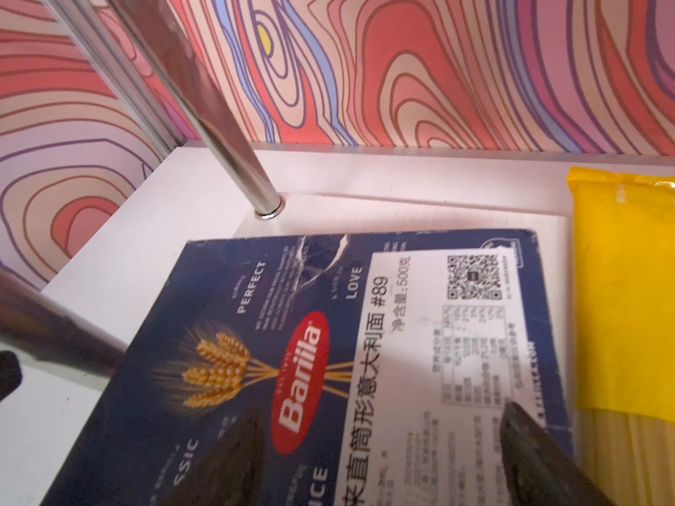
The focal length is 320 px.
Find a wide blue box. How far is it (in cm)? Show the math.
Position in the image: (284, 349)
Endpoints: (113, 377), (560, 377)
Span in the image = 560 - 113 = 447 px
Actual span ≈ 21.0 cm
Depth = focal length × actual span / span in the image = 320 × 21.0 / 447 = 15.0 cm
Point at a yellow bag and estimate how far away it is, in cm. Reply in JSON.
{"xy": [649, 299], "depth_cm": 16.7}
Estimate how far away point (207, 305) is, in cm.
17.7
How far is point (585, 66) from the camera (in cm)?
32.3
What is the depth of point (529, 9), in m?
0.30
